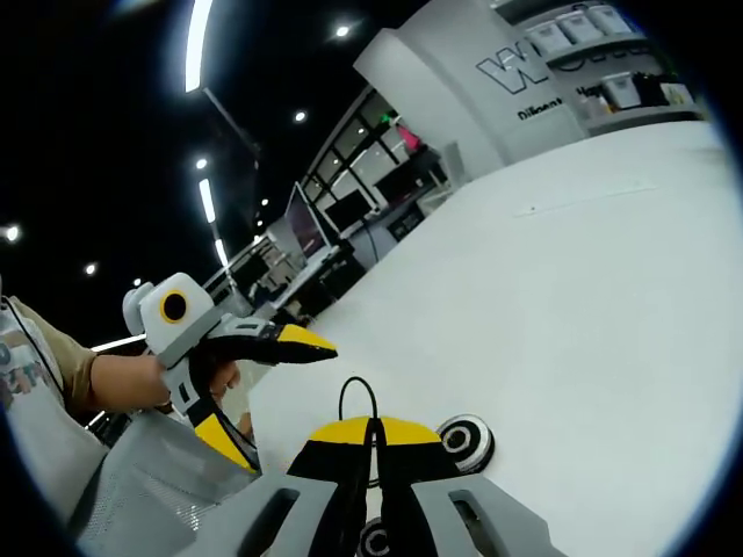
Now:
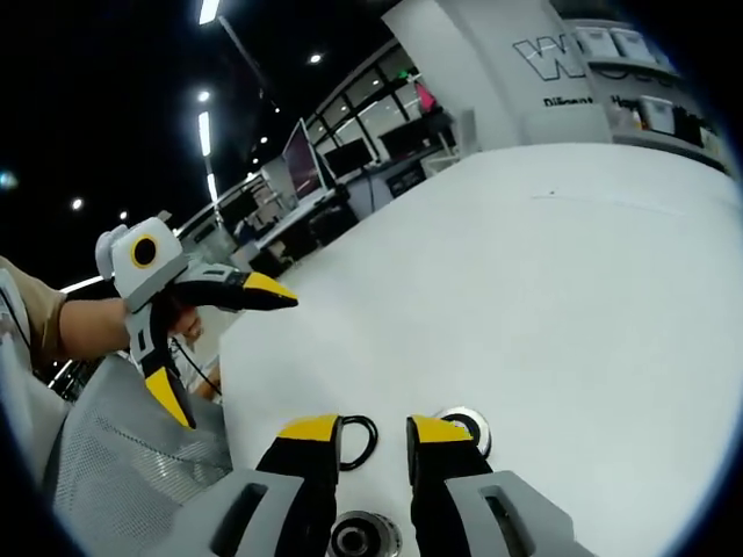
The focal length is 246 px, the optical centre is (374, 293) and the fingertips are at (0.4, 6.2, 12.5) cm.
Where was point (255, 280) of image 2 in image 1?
[290, 332]
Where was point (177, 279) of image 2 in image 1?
[210, 333]
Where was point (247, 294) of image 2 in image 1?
[283, 347]
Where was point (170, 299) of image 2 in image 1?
[205, 354]
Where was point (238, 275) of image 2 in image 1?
[272, 328]
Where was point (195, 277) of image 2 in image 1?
[228, 332]
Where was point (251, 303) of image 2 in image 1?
[288, 356]
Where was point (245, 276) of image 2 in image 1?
[279, 329]
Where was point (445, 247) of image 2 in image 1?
[444, 282]
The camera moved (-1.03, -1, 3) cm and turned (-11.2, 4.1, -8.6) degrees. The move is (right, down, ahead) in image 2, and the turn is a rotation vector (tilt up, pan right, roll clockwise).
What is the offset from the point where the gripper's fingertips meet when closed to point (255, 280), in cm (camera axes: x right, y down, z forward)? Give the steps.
In image 1: (290, 332)
Lens distortion: too large to triangulate
Depth ≈ 18.6 cm
Right of the camera ≈ -9.8 cm
Down from the camera ≈ -1.1 cm
From the fingertips = (right, down, depth) - fingertips = (-9.8, -1.1, 18.6) - (0.4, 6.2, 12.5) = (-10.2, -7.3, 6.1) cm
Between the fingers? no
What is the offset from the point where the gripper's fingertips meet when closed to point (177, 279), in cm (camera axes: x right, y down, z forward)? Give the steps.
In image 1: (210, 333)
Lens distortion: too large to triangulate
Depth ≈ 17.8 cm
Right of the camera ≈ -18.8 cm
Down from the camera ≈ -1.4 cm
From the fingertips = (right, down, depth) - fingertips = (-18.8, -1.4, 17.8) - (0.4, 6.2, 12.5) = (-19.2, -7.6, 5.3) cm
Between the fingers? no
